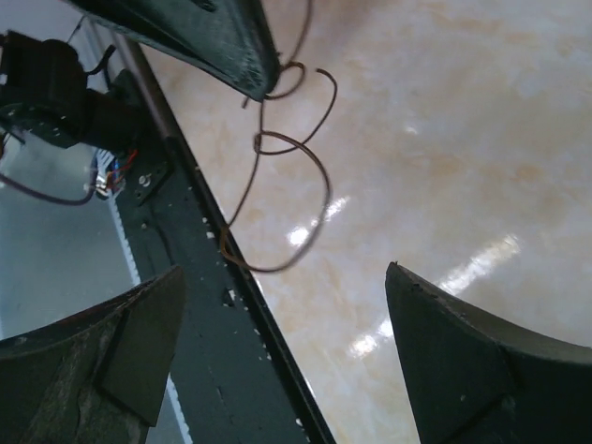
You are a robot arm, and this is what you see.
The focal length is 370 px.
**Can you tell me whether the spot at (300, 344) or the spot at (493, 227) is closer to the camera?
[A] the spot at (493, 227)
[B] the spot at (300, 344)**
[A] the spot at (493, 227)

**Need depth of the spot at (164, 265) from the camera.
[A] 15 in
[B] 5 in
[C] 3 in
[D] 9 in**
[A] 15 in

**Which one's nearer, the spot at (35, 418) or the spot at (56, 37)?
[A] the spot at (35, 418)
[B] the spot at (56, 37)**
[A] the spot at (35, 418)

